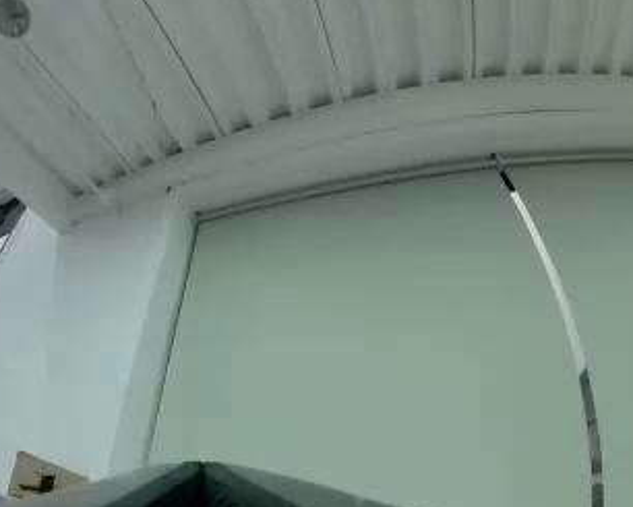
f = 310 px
the spot at (307, 36) depth (from camera)	5 feet
the spot at (11, 104) z-depth	4 feet
the spot at (373, 261) distance from the spot at (11, 108)	8 feet
camera-to-spot at (373, 261) distance	5 feet
